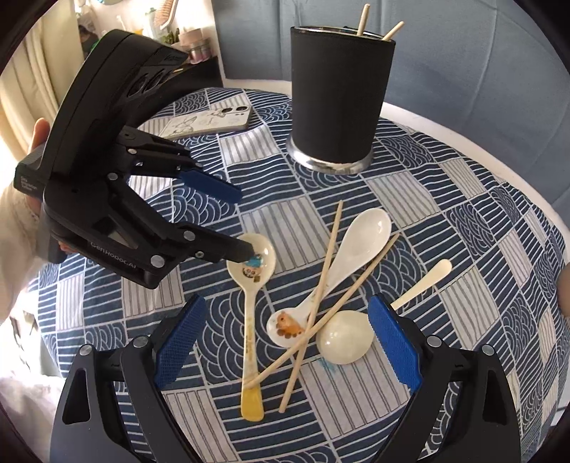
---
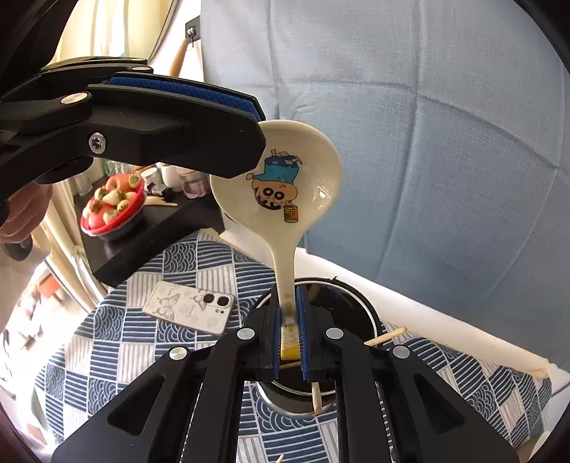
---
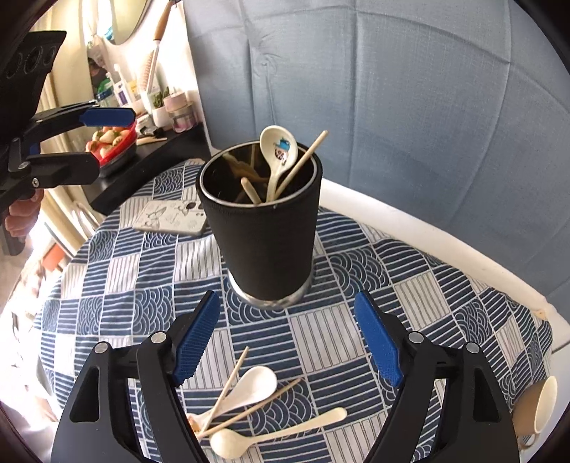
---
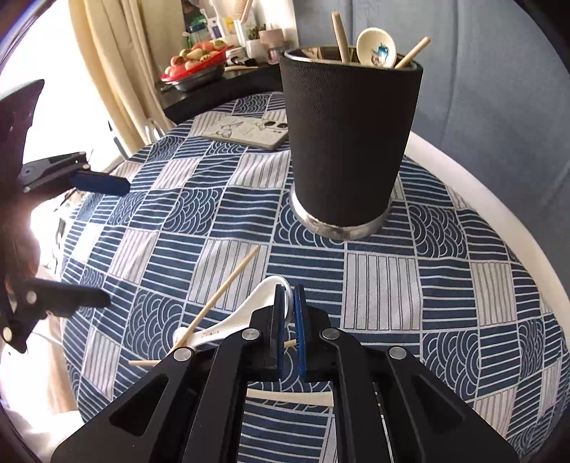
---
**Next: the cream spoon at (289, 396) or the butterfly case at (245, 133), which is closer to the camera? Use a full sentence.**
The nearer to the camera, of the cream spoon at (289, 396) and the butterfly case at (245, 133), is the cream spoon.

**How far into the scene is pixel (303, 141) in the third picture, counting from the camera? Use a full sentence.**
The camera is separated from pixel (303, 141) in the third picture by 36.7 cm.

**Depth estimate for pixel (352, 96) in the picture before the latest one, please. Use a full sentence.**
From where the picture was taken, pixel (352, 96) in the picture before the latest one is about 25.3 cm away.

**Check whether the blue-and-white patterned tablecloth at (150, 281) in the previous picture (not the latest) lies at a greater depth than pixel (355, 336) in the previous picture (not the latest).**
Yes.

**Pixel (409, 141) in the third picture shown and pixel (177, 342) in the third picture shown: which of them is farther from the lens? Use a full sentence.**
Of pixel (409, 141) in the third picture shown and pixel (177, 342) in the third picture shown, the one farther from the camera is pixel (409, 141) in the third picture shown.

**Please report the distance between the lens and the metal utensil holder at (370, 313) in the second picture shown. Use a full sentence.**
The metal utensil holder at (370, 313) in the second picture shown appears at a camera distance of 15.8 cm.

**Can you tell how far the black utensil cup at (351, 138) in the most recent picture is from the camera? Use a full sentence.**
Measured from the camera, the black utensil cup at (351, 138) in the most recent picture is 12.7 cm away.

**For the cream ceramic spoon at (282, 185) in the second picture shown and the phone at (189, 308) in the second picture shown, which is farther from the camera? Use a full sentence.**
Depth comparison of the cream ceramic spoon at (282, 185) in the second picture shown and the phone at (189, 308) in the second picture shown: the farther is the phone.

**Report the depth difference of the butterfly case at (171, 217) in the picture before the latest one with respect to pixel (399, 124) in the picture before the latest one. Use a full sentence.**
Compared with pixel (399, 124) in the picture before the latest one, the butterfly case at (171, 217) in the picture before the latest one is farther from the lens by 10.7 cm.

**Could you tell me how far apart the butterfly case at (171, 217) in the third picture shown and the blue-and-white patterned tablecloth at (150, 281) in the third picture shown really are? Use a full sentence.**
The butterfly case at (171, 217) in the third picture shown and the blue-and-white patterned tablecloth at (150, 281) in the third picture shown are 12.2 cm apart.

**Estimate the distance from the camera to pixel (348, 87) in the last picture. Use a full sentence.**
The depth at pixel (348, 87) in the last picture is 9.7 cm.

